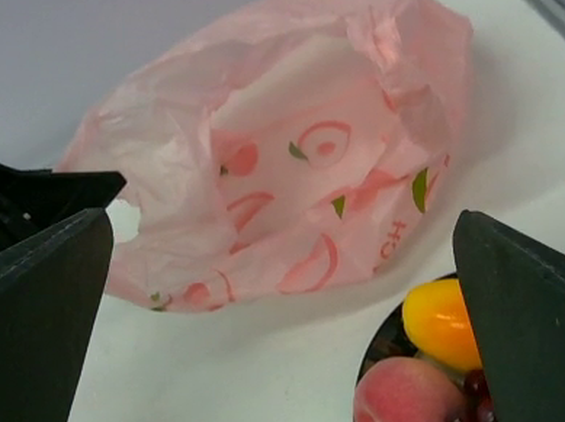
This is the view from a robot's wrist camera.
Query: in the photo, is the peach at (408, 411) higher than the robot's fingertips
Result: nope
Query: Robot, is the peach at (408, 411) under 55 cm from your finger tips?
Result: yep
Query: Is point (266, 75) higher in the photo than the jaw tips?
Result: yep
